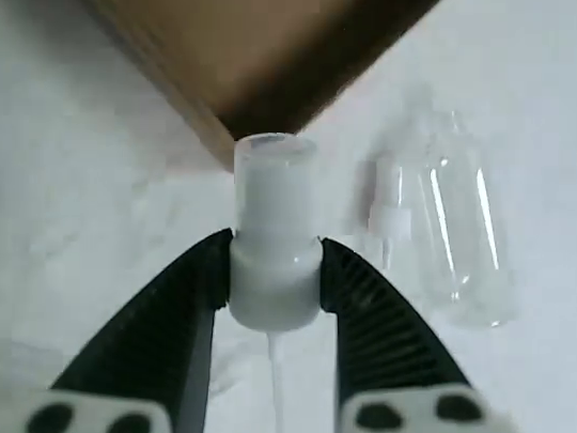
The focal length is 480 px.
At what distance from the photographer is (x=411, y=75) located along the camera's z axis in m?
0.279

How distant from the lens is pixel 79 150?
0.779ft

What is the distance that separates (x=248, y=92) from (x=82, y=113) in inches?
3.25

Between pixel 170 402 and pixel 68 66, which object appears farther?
pixel 68 66

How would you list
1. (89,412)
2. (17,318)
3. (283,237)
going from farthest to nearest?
(17,318)
(283,237)
(89,412)

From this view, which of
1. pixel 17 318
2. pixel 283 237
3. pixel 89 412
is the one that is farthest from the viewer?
pixel 17 318

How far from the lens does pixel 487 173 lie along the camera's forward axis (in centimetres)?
29.2

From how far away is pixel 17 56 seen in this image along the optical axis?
23.1cm

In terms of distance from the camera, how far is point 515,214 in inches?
11.68

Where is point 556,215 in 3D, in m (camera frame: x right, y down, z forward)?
(0.170, -0.001, 0.304)

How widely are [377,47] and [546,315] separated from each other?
195 millimetres

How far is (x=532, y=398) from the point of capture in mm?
298

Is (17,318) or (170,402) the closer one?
(170,402)

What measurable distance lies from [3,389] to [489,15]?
33.3 cm

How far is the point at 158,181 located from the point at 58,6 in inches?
3.81

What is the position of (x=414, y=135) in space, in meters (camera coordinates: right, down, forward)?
(0.073, -0.048, 0.280)

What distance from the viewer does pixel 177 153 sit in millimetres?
248

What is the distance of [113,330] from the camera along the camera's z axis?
9.7cm

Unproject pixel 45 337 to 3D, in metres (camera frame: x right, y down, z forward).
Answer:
(-0.116, 0.057, 0.234)

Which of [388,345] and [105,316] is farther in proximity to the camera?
[105,316]

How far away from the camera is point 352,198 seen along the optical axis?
271mm

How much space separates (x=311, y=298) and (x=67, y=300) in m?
0.156
